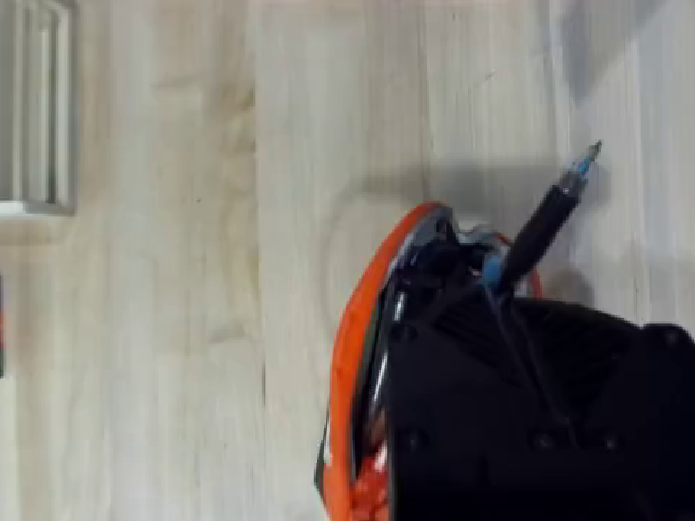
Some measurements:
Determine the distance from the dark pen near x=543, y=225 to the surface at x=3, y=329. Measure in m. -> 0.478 m
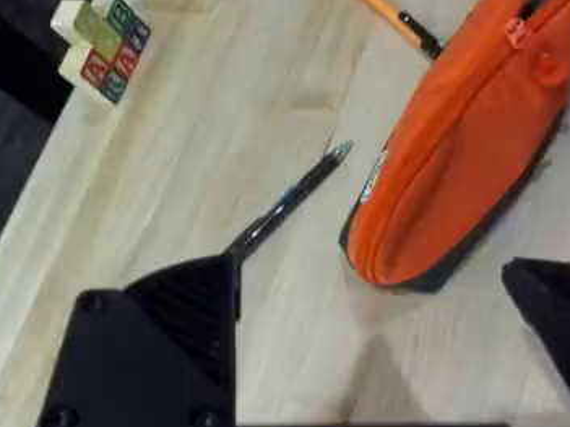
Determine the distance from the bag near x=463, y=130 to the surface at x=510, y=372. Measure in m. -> 0.149 m
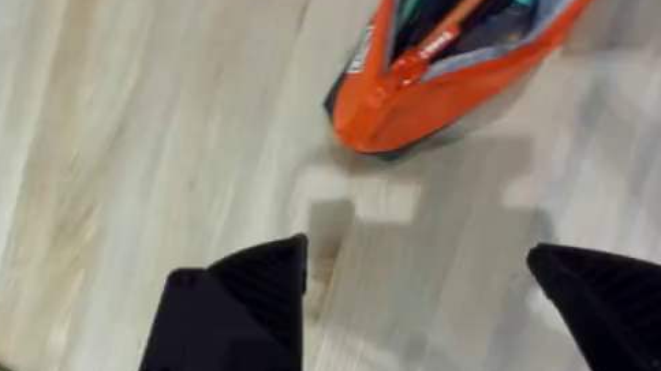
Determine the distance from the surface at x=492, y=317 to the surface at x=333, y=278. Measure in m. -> 0.131 m
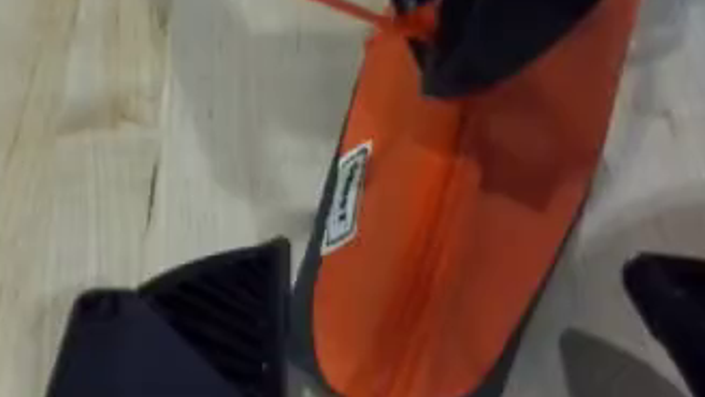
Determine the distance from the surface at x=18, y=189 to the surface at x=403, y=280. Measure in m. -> 0.186 m
